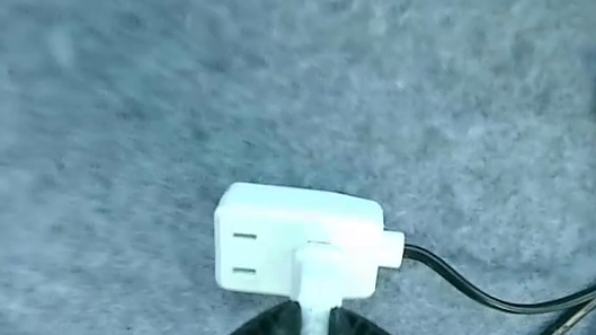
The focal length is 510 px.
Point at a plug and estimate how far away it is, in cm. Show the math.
Pixel: (312, 247)
Edge pixels: (214, 223), (343, 300)
Size in the image = sqrt((343 - 214)**2 + (300 - 223)**2) = 150 px
Physical size ~ 4.5 cm
Distance from the camera = focal length * physical size / size in the image = 510 * 4.5 / 150 = 15.3 cm
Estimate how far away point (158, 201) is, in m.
0.16
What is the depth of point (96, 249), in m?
0.17
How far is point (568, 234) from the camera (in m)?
0.16
